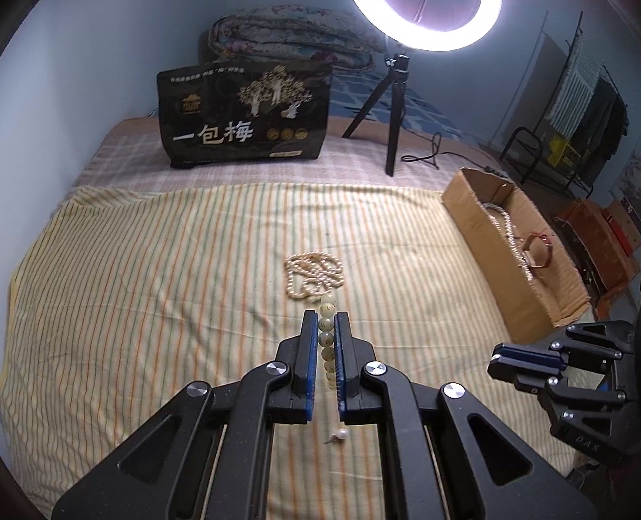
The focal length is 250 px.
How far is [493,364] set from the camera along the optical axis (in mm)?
130

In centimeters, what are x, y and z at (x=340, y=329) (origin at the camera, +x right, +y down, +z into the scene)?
(0.8, 3.0, 10.5)

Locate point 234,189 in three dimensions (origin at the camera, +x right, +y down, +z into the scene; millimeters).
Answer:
(-108, -88, 297)

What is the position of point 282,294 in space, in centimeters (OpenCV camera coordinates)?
(-3.4, 3.1, 22.8)

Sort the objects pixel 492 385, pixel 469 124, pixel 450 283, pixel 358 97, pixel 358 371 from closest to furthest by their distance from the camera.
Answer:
pixel 358 371 → pixel 492 385 → pixel 450 283 → pixel 358 97 → pixel 469 124

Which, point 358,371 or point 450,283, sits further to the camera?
point 450,283

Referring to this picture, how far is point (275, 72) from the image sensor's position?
10.15 inches

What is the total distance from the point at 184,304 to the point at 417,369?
21.4 centimetres

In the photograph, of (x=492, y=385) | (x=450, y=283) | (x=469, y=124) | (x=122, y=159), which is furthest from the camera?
(x=469, y=124)

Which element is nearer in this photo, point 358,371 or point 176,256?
point 358,371

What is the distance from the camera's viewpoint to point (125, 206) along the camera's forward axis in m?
0.247

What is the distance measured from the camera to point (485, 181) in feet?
1.140

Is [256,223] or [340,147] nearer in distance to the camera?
[256,223]

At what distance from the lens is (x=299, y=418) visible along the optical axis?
6.7cm

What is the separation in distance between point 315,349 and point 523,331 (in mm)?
263

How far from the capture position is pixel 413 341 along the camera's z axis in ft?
0.711

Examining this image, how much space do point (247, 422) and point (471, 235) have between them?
1.106ft

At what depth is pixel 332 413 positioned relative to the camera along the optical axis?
0.564ft

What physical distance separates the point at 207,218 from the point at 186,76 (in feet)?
0.633

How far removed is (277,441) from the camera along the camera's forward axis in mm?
151

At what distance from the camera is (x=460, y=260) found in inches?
11.43

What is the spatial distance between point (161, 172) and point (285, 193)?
0.193 meters

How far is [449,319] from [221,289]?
8.95 inches
